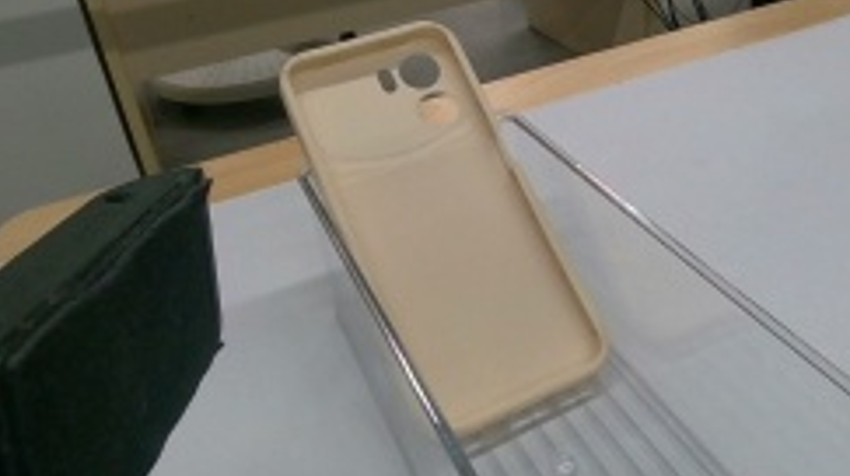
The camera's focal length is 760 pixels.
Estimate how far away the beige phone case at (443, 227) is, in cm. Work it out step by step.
Physical size: about 16.9 cm
Edge pixels: (352, 44), (532, 404)
Apparent size = sqrt((532 - 352)^2 + (404 - 44)^2) = 402 px
Distance = focal length * physical size / apparent size = 760 * 16.9 / 402 = 32.0 cm
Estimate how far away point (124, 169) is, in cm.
144.3
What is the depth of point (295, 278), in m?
0.37
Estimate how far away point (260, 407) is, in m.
0.30
